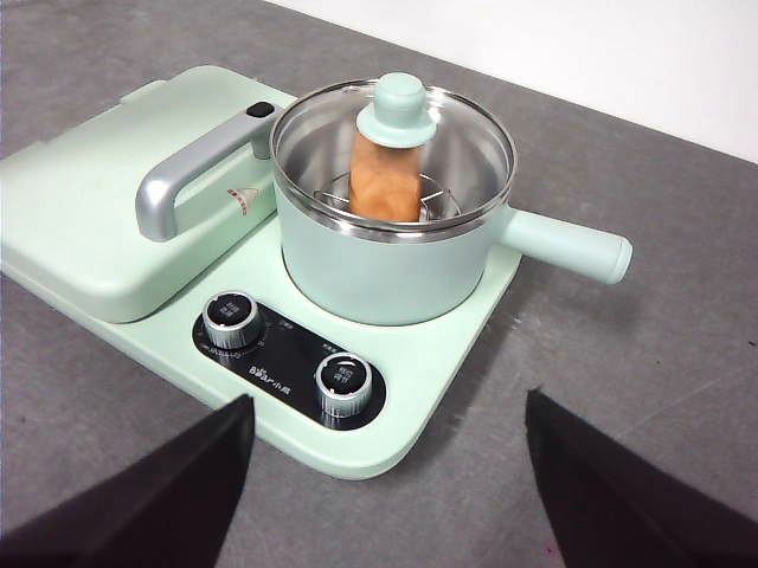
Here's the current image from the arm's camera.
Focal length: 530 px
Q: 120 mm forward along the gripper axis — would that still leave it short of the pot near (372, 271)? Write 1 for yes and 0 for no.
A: 1
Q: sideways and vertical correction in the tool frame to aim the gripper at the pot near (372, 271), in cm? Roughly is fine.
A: 1 cm left, 4 cm down.
